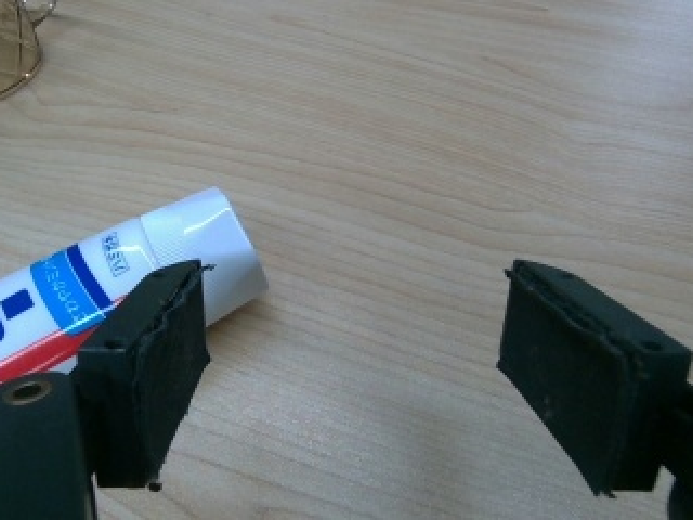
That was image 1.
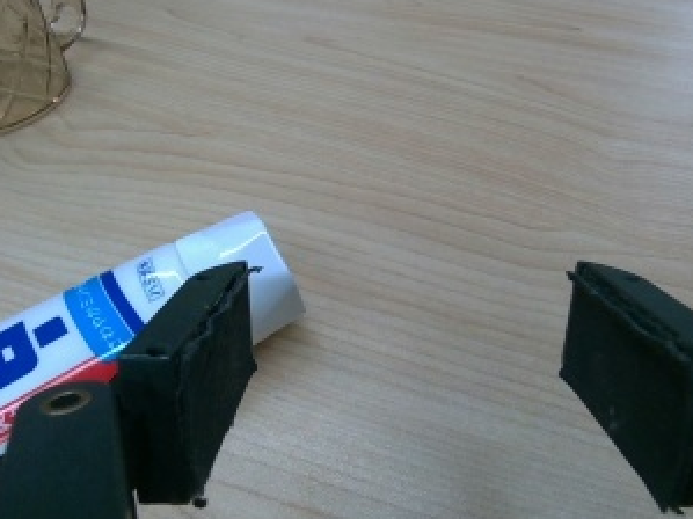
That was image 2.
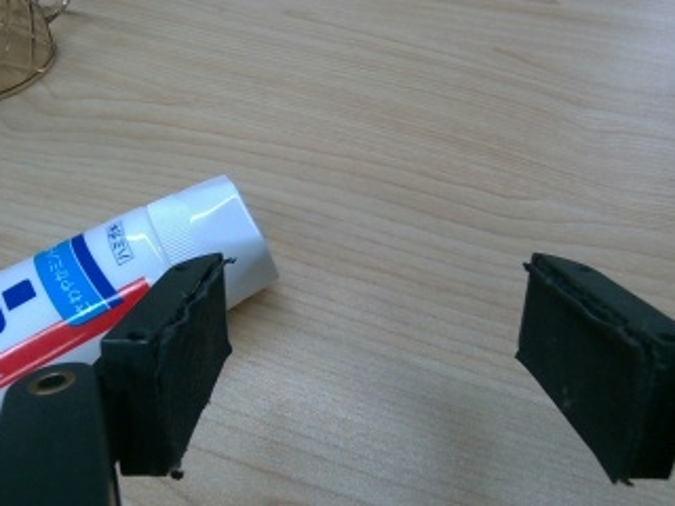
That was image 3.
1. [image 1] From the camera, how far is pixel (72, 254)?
0.123 metres
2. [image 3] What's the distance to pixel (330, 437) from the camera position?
0.127 metres
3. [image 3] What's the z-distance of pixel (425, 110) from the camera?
0.204 metres
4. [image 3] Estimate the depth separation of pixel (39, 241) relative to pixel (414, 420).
0.039 metres
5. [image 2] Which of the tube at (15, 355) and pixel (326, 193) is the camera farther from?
pixel (326, 193)
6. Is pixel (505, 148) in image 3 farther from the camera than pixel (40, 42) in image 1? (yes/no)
no
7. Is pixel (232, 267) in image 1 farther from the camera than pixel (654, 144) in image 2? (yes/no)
no
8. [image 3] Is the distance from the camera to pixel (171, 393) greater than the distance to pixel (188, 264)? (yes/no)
no
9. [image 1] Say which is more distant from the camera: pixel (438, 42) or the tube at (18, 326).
pixel (438, 42)
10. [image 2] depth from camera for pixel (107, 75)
0.264 metres
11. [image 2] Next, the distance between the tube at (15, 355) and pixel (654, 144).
0.247 metres
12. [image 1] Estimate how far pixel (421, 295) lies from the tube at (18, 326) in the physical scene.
0.119 metres
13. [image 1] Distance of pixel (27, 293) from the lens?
0.118 metres
